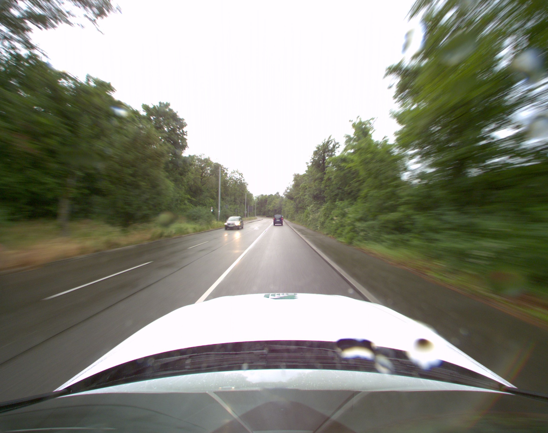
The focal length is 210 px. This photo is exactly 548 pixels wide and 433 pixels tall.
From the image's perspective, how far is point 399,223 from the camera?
8.16 metres

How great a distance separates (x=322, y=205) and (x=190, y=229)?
12462mm

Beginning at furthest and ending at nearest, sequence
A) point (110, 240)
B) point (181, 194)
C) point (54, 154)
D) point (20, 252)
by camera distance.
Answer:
point (181, 194) → point (110, 240) → point (54, 154) → point (20, 252)

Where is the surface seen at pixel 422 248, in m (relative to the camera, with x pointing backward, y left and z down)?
(-6.16, -4.34, 0.98)

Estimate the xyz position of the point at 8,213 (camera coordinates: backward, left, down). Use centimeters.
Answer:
(-679, 893, -7)

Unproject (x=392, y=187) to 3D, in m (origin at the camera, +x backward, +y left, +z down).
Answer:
(-8.39, -4.71, -1.12)

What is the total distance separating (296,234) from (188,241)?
25.8ft

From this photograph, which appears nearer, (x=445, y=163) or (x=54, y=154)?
(x=445, y=163)

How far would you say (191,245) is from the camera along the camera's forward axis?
1076 centimetres

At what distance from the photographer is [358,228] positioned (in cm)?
902

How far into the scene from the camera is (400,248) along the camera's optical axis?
6.40 m

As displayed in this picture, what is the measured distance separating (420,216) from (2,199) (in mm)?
21143

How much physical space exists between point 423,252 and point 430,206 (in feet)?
9.01

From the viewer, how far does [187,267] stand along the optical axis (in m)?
6.19

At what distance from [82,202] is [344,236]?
1989cm

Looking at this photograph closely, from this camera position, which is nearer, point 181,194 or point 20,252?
point 20,252

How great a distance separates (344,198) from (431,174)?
25.1 feet

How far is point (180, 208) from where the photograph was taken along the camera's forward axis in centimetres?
3712

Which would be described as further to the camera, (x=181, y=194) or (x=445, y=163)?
(x=181, y=194)

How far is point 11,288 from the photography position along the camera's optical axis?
3.72 metres

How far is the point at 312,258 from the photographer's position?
7287 millimetres

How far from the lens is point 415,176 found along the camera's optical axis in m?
7.98

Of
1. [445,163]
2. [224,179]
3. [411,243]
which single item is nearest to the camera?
[411,243]
